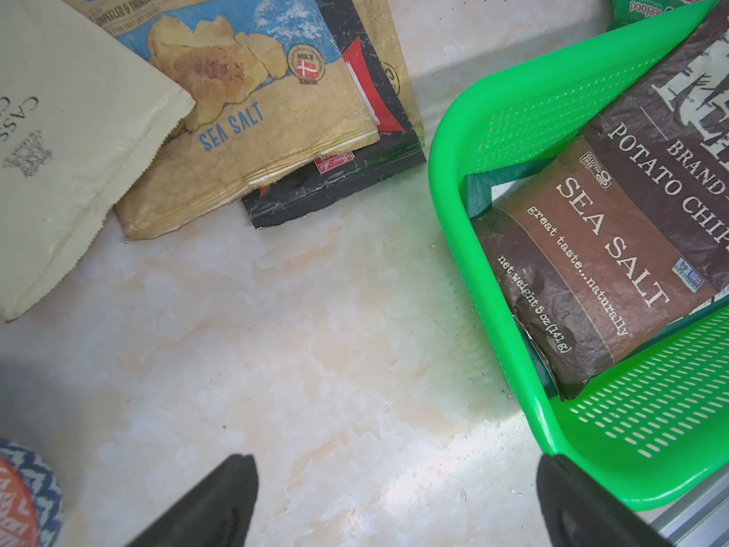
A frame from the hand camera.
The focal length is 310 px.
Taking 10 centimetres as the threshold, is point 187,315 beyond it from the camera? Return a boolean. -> true
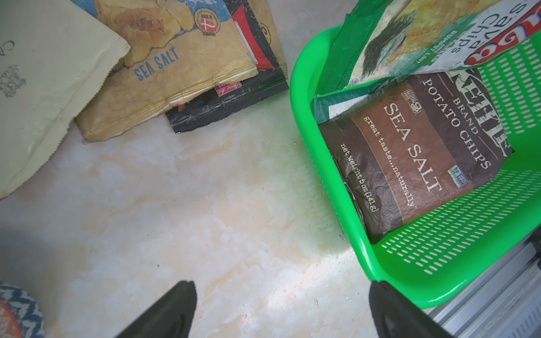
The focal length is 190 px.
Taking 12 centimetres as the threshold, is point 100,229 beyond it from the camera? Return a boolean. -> true
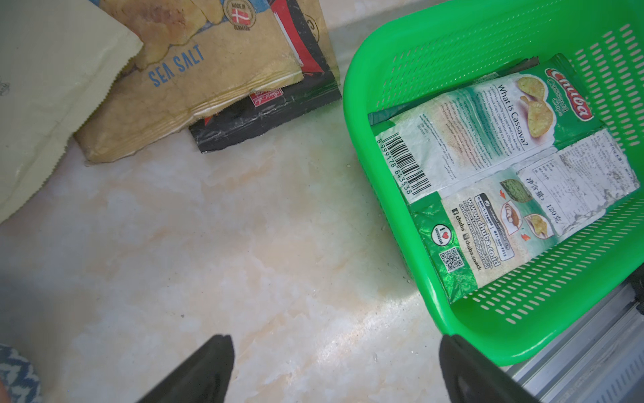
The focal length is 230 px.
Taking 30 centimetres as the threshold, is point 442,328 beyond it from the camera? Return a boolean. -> false
